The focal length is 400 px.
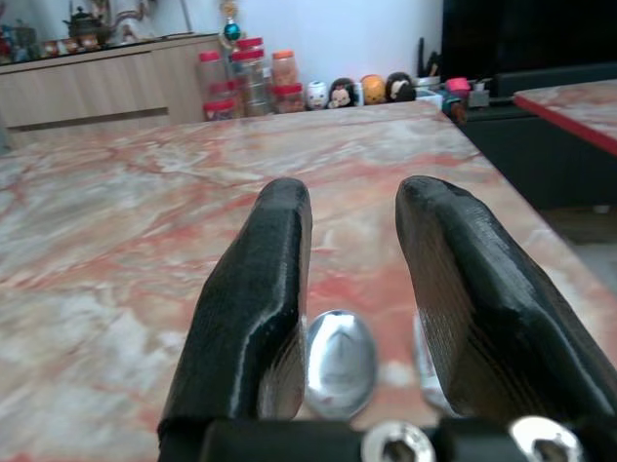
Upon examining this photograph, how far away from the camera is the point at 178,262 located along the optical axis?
33.5 cm

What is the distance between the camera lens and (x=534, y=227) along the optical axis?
316 millimetres

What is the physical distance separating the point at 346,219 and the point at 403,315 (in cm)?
13.7

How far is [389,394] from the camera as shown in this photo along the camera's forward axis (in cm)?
19.5

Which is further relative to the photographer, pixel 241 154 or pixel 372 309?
pixel 241 154

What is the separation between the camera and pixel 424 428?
58 mm

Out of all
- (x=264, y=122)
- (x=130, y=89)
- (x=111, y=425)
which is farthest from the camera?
(x=130, y=89)

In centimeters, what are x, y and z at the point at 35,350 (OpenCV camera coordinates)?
(-17.8, 7.8, 25.8)

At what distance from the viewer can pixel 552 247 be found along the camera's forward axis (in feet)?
0.956

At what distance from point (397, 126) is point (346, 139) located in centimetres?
9.9

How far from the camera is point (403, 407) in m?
0.187

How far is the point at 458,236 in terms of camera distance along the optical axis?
0.219 ft

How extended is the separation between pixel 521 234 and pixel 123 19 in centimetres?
153.8

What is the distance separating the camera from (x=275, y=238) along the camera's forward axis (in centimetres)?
6.8

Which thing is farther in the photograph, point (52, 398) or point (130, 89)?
point (130, 89)

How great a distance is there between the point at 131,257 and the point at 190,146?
14.83 inches

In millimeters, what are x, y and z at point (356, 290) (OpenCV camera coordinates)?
(33, 41, 269)
